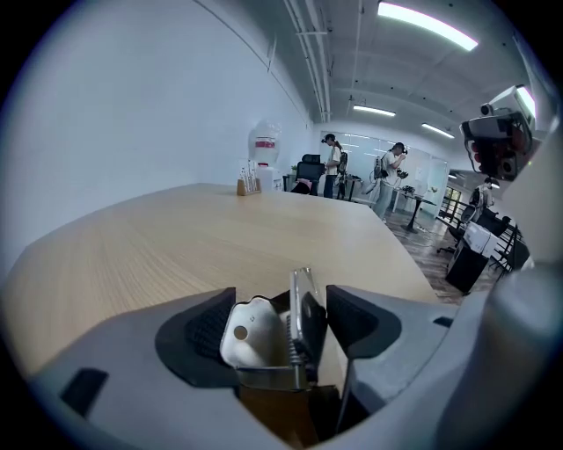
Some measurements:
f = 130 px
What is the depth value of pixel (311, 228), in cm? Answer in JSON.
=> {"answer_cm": 27.4}
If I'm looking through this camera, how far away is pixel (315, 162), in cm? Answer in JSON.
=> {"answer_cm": 225.6}
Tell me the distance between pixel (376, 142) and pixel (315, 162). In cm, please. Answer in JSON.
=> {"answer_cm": 367.2}
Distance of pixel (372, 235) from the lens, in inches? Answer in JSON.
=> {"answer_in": 10.5}
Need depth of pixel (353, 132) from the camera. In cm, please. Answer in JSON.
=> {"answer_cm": 392.4}
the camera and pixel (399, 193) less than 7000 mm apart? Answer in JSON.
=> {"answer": true}
